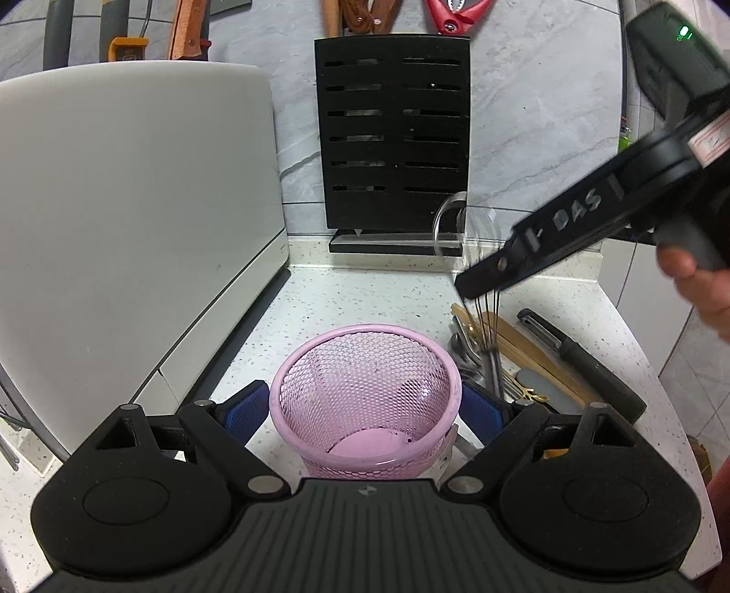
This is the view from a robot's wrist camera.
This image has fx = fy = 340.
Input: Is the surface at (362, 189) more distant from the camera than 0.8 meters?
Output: No
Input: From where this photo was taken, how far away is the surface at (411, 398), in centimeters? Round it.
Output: 18 centimeters or so.
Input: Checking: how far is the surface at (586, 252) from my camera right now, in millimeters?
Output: That's 395 millimeters.
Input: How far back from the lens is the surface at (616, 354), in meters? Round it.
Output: Maybe 0.28 meters.
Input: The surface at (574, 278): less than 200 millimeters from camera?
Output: No
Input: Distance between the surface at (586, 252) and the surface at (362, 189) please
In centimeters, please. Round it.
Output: Close to 31 centimeters.
